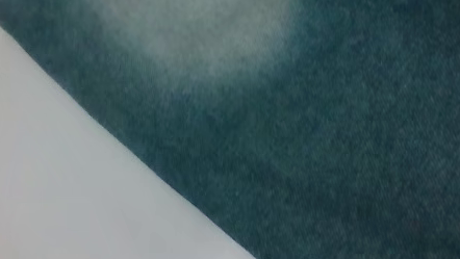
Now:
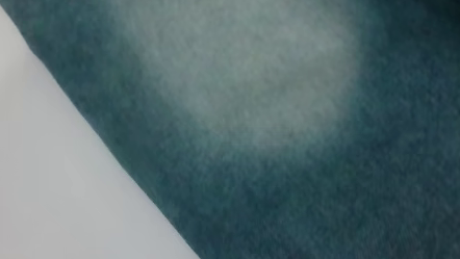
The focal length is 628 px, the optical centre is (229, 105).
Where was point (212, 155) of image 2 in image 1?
[173, 90]
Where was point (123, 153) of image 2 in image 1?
[91, 104]
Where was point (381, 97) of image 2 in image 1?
[322, 8]
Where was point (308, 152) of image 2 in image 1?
[260, 71]
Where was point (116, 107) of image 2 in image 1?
[80, 63]
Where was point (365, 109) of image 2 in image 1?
[309, 23]
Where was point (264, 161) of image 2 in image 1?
[221, 87]
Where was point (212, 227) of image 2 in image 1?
[179, 156]
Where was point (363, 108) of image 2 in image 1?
[307, 22]
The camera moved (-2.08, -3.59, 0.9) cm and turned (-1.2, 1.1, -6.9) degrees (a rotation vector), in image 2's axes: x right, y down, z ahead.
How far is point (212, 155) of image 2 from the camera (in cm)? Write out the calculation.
In image 1: (173, 90)
Lens distortion: small
Without the rotation = (173, 90) rotated by (1.2, -1.1, 6.9) degrees = (164, 69)
Disparity in y = 69 - 155 = -86 px
Pixels from centre = 69 - 105 = -36 px
Depth = (focal length * move down - pixels from centre * move ahead) / disparity = (628 * (-3.59) - (-36) * 0.9) / (-86) = (-2254.52 - (-32.4)) / (-86) = -2222.12 / (-86) = 25.8 cm
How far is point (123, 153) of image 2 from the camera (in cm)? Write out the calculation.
In image 1: (91, 104)
Lens distortion: small
Without the rotation = (91, 104) rotated by (1.2, -1.1, 6.9) degrees = (80, 73)
Disparity in y = 73 - 153 = -80 px
Pixels from centre = 73 - 105 = -32 px
Depth = (focal length * move down - pixels from centre * move ahead) / disparity = (628 * (-3.59) - (-32) * 0.9) / (-80) = (-2254.52 - (-28.8)) / (-80) = -2225.72 / (-80) = 27.8 cm
